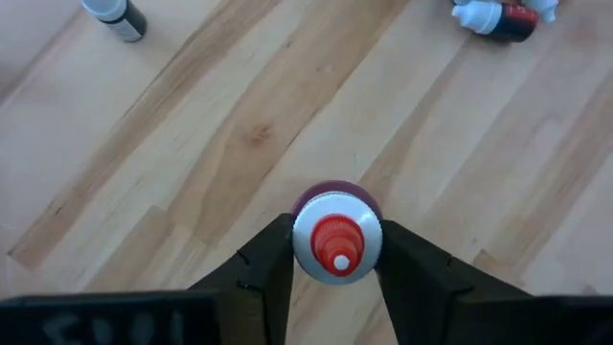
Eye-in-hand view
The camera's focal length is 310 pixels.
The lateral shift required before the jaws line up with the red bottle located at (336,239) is 0.2 centimeters left.
